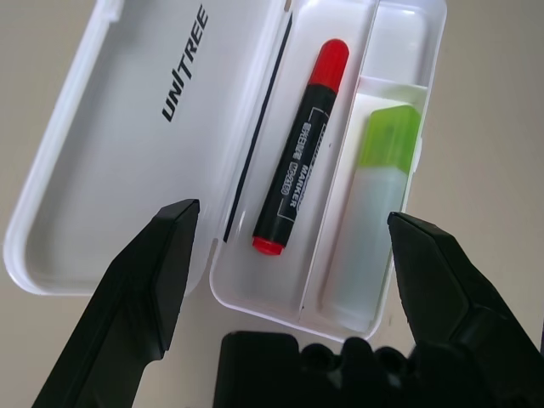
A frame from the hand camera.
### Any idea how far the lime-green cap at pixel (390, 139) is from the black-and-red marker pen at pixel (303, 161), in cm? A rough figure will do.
4 cm

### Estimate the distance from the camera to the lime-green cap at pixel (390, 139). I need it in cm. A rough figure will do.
17 cm

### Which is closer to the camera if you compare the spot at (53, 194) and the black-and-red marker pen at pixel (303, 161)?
the spot at (53, 194)

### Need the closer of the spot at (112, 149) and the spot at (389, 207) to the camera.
the spot at (112, 149)

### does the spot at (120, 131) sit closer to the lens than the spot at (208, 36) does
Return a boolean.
true

